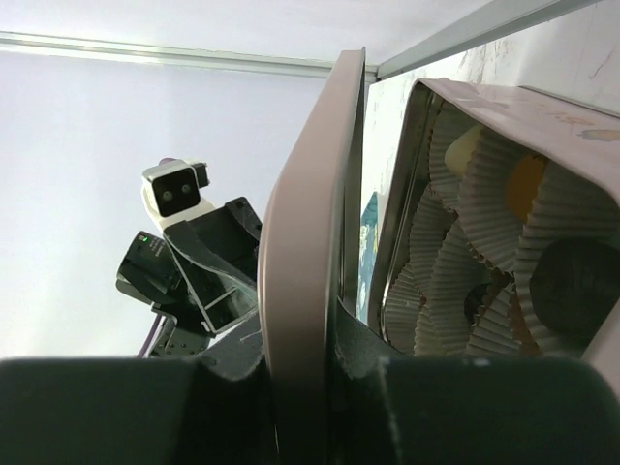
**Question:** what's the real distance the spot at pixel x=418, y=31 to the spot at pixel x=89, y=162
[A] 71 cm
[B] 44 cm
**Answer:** [A] 71 cm

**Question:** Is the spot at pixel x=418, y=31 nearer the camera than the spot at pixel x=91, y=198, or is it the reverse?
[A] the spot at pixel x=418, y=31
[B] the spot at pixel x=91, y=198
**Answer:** [A] the spot at pixel x=418, y=31

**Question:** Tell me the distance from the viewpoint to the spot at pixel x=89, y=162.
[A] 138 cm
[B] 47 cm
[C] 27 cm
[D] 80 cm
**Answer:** [D] 80 cm

